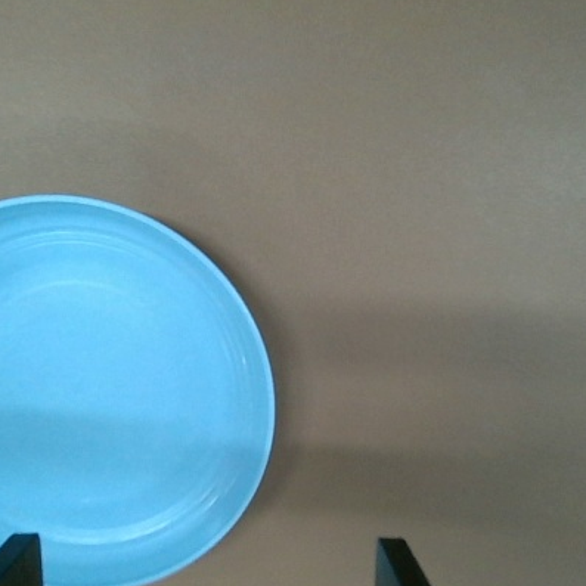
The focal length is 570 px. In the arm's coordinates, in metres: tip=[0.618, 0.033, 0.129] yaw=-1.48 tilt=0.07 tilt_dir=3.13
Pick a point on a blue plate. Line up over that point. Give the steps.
Blue plate: at (62, 374)
Where the gripper would land: (229, 419)
Gap right in the image ≈ -0.083 m
Gap up in the image ≈ 0.023 m
Image right, in the arm's axes = (cos(yaw), sin(yaw)) = (cos(-1.48), sin(-1.48)) = (0.091, -0.996)
Image up, in the arm's axes = (-sin(yaw), cos(yaw)) = (0.996, 0.091)
Move = gap right · image right + gap up · image up = -0.083 · (0.091, -0.996) + 0.023 · (0.996, 0.091) = (0.015, 0.085) m
Goal = tip + move = (0.618, 0.033) + (0.015, 0.085) = (0.633, 0.118) m
Length of the move = √(0.015² + 0.085²) = 0.086 m
Lined up before moving (within 0.02 m)? 0.086 ≥ 0.02, so no
